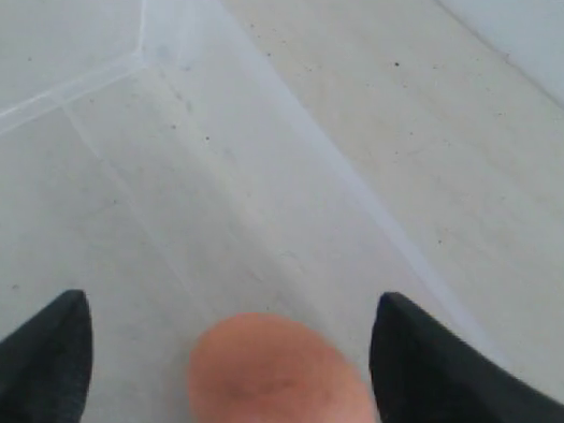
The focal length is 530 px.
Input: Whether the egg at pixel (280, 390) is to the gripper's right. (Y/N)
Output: Y
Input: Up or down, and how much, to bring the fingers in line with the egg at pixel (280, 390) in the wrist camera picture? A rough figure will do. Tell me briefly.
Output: 1 inch down relative to the gripper axis.
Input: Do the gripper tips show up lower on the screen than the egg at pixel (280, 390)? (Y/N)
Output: N.
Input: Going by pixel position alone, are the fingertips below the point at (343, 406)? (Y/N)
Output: N.
